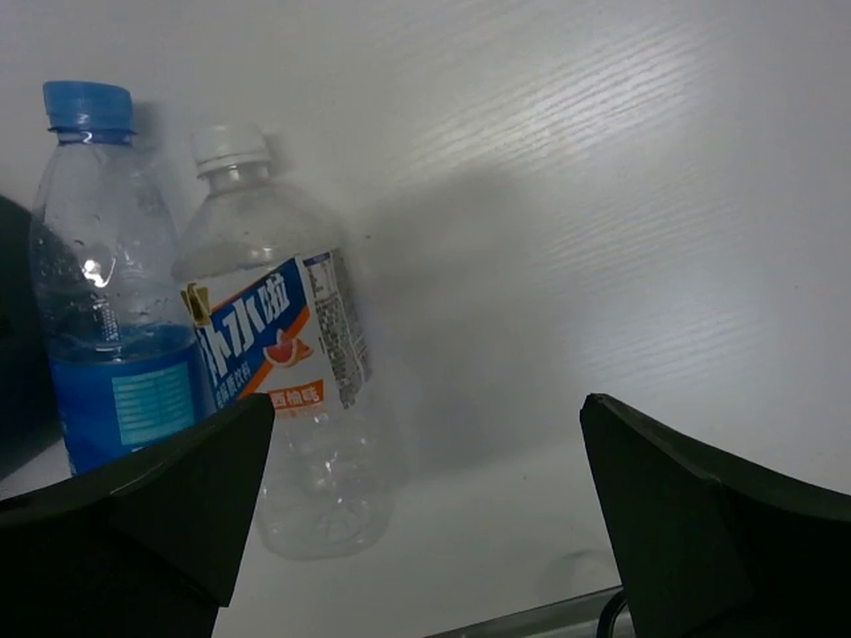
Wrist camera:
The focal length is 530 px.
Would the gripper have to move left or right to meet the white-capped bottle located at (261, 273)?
Left.
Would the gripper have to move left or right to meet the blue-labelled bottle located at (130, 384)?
Left.
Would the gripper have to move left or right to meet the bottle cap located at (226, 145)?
Left.
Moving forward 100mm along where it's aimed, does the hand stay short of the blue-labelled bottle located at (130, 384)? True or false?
False.
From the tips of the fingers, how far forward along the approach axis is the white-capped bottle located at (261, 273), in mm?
Around 69mm.
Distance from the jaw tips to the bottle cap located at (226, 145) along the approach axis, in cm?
Around 11cm.
